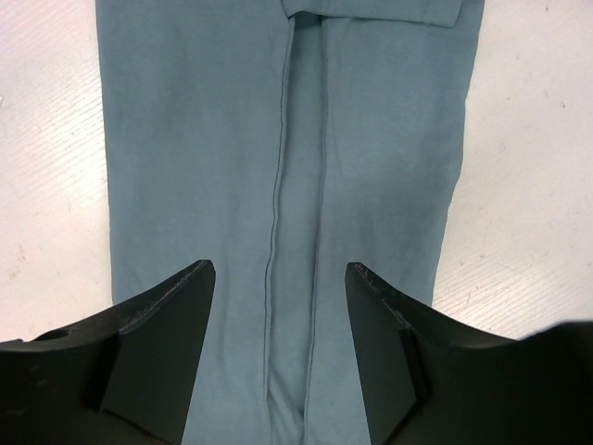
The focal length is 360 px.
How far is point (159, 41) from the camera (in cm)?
23.8
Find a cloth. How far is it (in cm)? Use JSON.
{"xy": [284, 134], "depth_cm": 25.5}
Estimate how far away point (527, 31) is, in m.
0.25
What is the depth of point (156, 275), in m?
0.28
